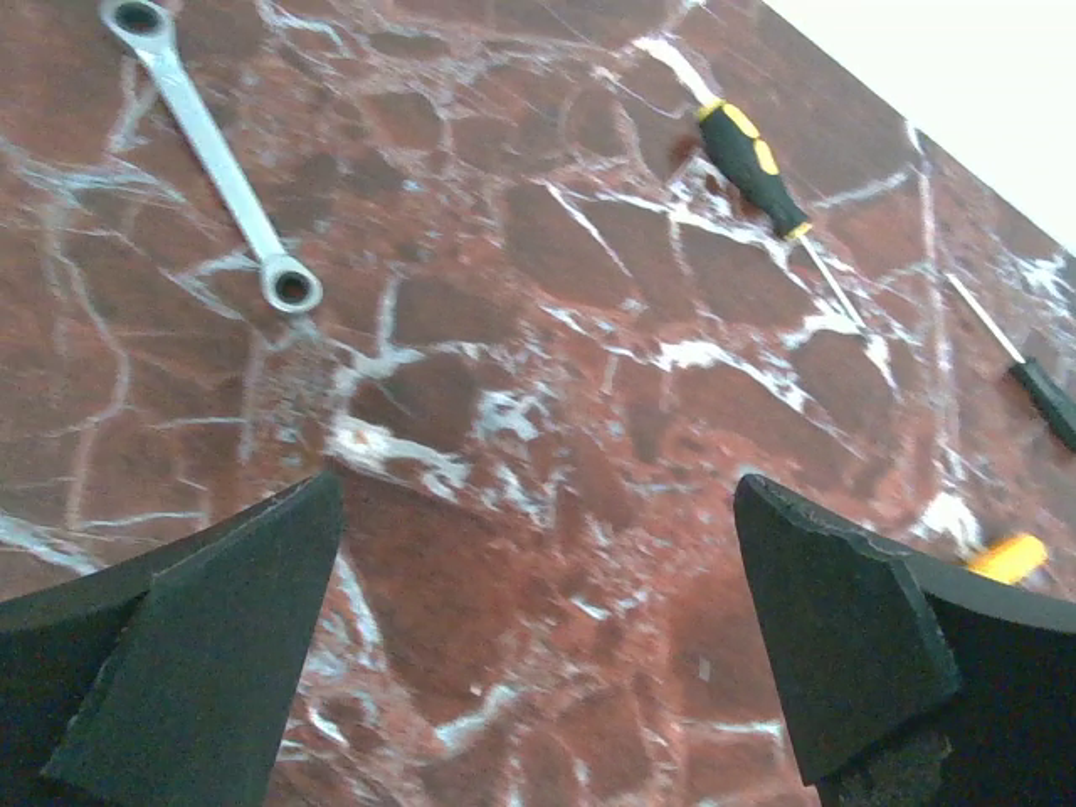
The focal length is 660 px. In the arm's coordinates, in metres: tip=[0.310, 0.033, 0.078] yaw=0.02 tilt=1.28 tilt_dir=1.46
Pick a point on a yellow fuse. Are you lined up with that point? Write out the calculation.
Yellow fuse: pixel (1021, 553)
Where the gripper would land if lowered straight down: (419, 546)
Offset right in the image ≈ 0.306 m
Offset up in the image ≈ 0.014 m
Image right, in the arm's axes = (cos(yaw), sin(yaw)) = (cos(0.02), sin(0.02)) = (1.000, 0.020)
Image up, in the arm's axes = (-sin(yaw), cos(yaw)) = (-0.020, 1.000)
Move = offset right × image right + offset up × image up = 0.306 × (1.000, 0.020) + 0.014 × (-0.020, 1.000) = (0.306, 0.020) m
Target = tip + move = (0.310, 0.033) + (0.306, 0.020) = (0.616, 0.053) m
Length of the move = √(0.306² + 0.020²) = 0.307 m
Lined up (within 0.02 m)? 0.307 ≥ 0.02, so no
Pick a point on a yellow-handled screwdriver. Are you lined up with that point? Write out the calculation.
Yellow-handled screwdriver: pixel (733, 143)
Where the gripper would land if lowered straight down: (419, 546)
Offset right in the image ≈ 0.150 m
Offset up in the image ≈ 0.220 m
Image right, in the arm's axes = (cos(yaw), sin(yaw)) = (cos(0.02), sin(0.02)) = (1.000, 0.020)
Image up, in the arm's axes = (-sin(yaw), cos(yaw)) = (-0.020, 1.000)
Move = offset right × image right + offset up × image up = 0.150 × (1.000, 0.020) + 0.220 × (-0.020, 1.000) = (0.146, 0.223) m
Target = tip + move = (0.310, 0.033) + (0.146, 0.223) = (0.456, 0.256) m
Length of the move = √(0.146² + 0.223²) = 0.267 m
Lined up (within 0.02 m)? 0.267 ≥ 0.02, so no
